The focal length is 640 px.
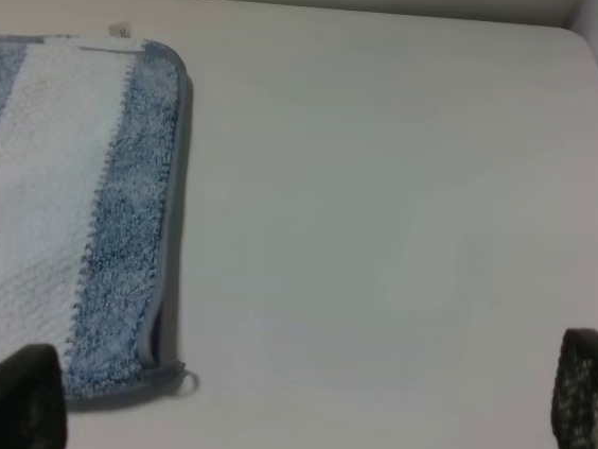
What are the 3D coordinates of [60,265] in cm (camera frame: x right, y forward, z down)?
(-15.1, 41.0, 2.6)

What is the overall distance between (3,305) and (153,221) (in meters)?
0.10

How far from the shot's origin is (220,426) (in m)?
0.37

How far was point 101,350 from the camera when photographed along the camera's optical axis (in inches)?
14.86

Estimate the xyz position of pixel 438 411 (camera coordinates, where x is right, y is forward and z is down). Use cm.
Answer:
(8.4, 39.4, 11.2)

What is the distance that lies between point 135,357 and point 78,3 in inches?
15.71

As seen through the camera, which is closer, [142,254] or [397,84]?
[142,254]

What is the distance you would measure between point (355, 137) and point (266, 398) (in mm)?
244

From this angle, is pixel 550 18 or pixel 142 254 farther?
pixel 550 18

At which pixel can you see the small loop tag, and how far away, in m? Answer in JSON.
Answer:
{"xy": [189, 382], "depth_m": 0.388}

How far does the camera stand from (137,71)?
0.53 meters

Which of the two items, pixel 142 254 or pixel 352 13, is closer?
pixel 142 254

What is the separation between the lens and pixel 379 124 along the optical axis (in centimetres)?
55.4

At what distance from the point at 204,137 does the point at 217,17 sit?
17.0cm

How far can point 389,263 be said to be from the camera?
1.510ft

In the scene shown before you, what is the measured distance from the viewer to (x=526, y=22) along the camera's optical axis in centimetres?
70.6

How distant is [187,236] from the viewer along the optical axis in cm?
45.7

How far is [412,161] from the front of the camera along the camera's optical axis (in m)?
0.53
